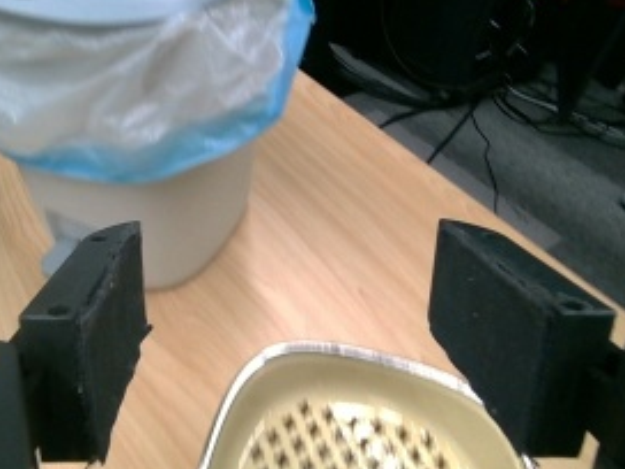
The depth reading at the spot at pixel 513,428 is 0.3 feet.
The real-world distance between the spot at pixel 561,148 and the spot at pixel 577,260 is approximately 1.7 feet.
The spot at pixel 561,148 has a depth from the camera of 5.9 feet.
